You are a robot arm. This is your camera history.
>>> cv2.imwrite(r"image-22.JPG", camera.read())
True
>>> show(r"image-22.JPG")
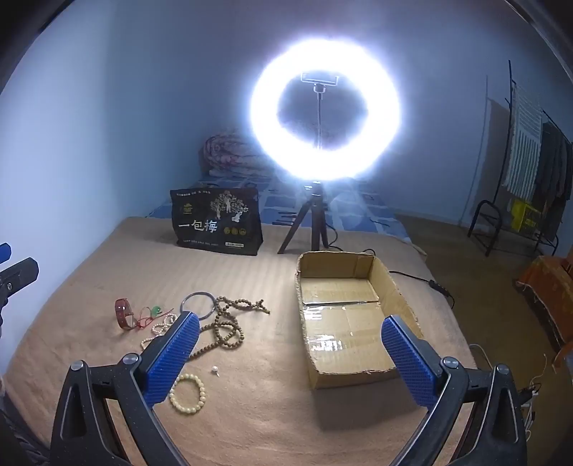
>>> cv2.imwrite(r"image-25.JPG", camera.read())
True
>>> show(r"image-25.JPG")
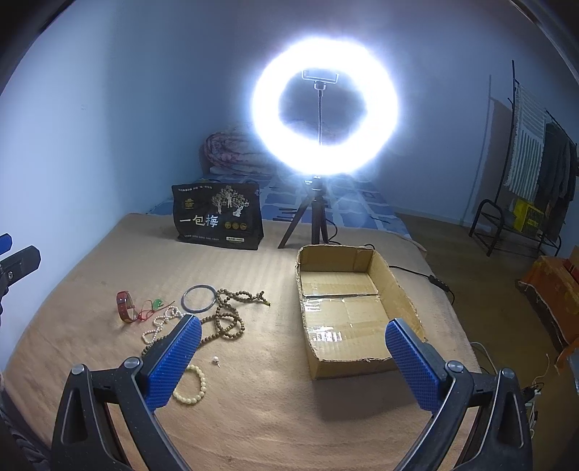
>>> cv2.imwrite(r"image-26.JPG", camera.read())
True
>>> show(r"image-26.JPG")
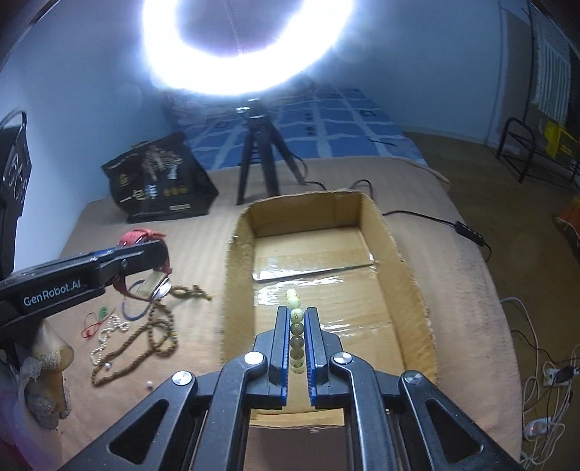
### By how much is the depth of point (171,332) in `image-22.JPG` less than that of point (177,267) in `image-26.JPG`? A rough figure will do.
25 centimeters

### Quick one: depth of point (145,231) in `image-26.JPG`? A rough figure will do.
15 centimeters

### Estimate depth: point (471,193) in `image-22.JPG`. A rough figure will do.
150 centimeters

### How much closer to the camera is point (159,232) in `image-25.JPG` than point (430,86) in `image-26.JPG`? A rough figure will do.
55 centimeters

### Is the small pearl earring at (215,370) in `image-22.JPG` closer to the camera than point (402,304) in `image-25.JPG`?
Yes

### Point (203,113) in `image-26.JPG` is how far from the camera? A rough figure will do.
95 centimeters

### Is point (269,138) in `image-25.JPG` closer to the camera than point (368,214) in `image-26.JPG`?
No

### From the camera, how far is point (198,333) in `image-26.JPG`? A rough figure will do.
25 centimeters

